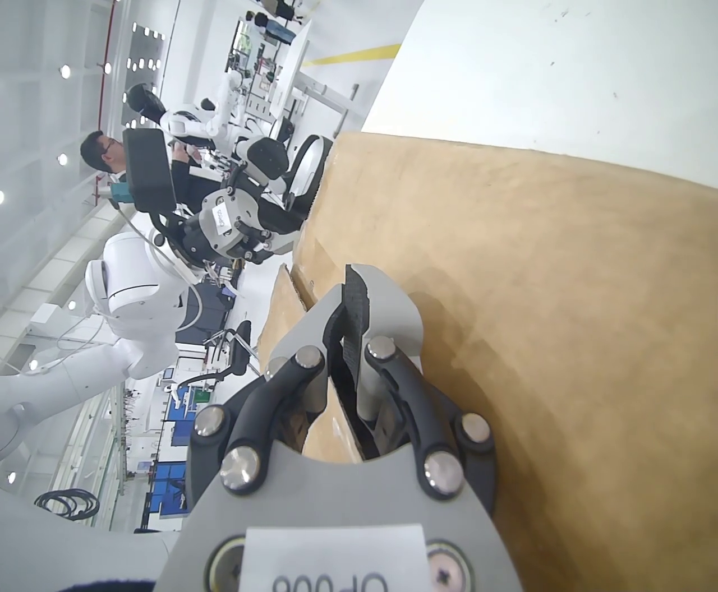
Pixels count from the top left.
The estimated depth of pixel x=281, y=192 from the camera is 2.14 m.
The depth offset of pixel x=135, y=60 relative to pixel x=305, y=208 is 3.15 m.
From the lens, pixel x=115, y=189 is about 0.20 m away.
